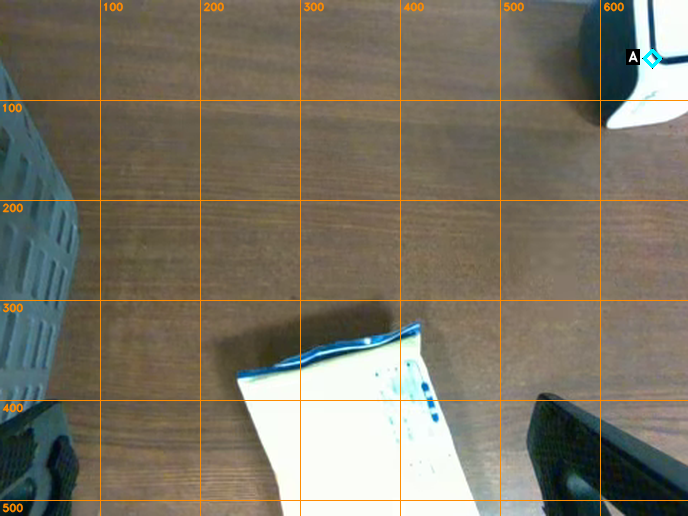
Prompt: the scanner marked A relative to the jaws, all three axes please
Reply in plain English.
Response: Should be 0.283 metres to the right, 0.055 metres up and 0.338 metres forward.

